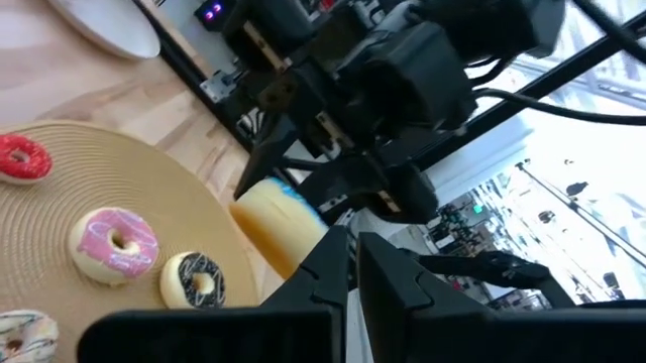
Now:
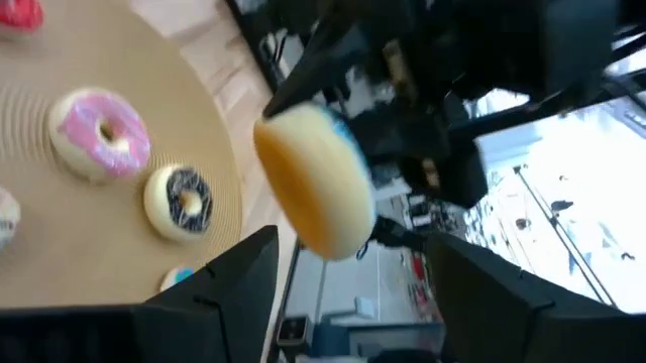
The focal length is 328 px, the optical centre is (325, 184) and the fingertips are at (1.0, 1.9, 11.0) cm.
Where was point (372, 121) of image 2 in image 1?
[321, 175]
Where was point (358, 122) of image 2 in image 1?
[308, 180]
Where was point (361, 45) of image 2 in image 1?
[292, 127]
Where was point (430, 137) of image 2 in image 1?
[369, 176]
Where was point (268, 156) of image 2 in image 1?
[246, 227]
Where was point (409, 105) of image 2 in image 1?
[352, 152]
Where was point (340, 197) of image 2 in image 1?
[299, 244]
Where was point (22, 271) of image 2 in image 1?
out of view
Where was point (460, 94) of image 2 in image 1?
[388, 133]
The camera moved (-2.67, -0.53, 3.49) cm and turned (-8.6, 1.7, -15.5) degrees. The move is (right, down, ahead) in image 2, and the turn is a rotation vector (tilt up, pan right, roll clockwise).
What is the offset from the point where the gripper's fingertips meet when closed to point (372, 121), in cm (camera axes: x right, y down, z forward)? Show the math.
Same point in image 1: (321, 175)
Lens distortion: small
Without the rotation = (321, 175) rotated by (8.6, -1.7, 15.5) degrees = (321, 124)
Shift in x = 321 - 372 = -51 px
Pixels from centre = 321 - 325 = -4 px
Depth = (focal length * move right - pixels from centre * move ahead) / shift = (328 * (-2.67) - (-4) * 3.49) / (-51) = (-875.76 - (-13.96)) / (-51) = -861.8 / (-51) = 16.9 cm
Right of the camera = (x - centre x) * depth / focal length = (372 - 325) * 16.9 / 328 = 2.4 cm
Down from the camera = (y - centre y) * depth / focal length = (121 - 184) * 16.9 / 328 = -3.2 cm
Offset = (right, down, depth) - fingertips = (2.4, -3.2, 16.9) - (1.0, 1.9, 11.0) = (1.4, -5.1, 5.9) cm
Between the fingers? no
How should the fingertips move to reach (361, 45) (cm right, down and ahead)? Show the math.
Same point in image 1: (292, 127)
Lens distortion: small
Without the rotation = (292, 127) rotated by (8.6, -1.7, 15.5) degrees = (305, 66)
Shift in x = 305 - 361 = -56 px
Pixels from centre = 305 - 325 = -20 px
Depth = (focal length * move right - pixels from centre * move ahead) / shift = (328 * (-2.67) - (-20) * 3.49) / (-56) = (-875.76 - (-69.8)) / (-56) = -805.96 / (-56) = 14.4 cm
Right of the camera = (x - centre x) * depth / focal length = (361 - 325) * 14.4 / 328 = 1.6 cm
Down from the camera = (y - centre y) * depth / focal length = (45 - 184) * 14.4 / 328 = -6.1 cm
Offset = (right, down, depth) - fingertips = (1.6, -6.1, 14.4) - (1.0, 1.9, 11.0) = (0.6, -8.0, 3.4) cm
Between the fingers? no
